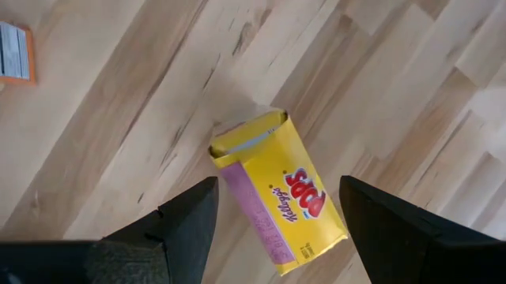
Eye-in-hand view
Question: How far apart are the fingertips and the yellow cereal box at pixel x=258, y=154?
A: 2 cm B: 3 cm
Answer: A

Question: Along the line the hand is pointing, how far ahead of the fingertips does the orange box at pixel x=16, y=35 lie?
A: 7 cm B: 21 cm C: 15 cm D: 10 cm
Answer: D

Question: Please report the left/right offset of the orange box at pixel x=16, y=35 from the gripper.
A: 18 cm left B: 18 cm right
Answer: A

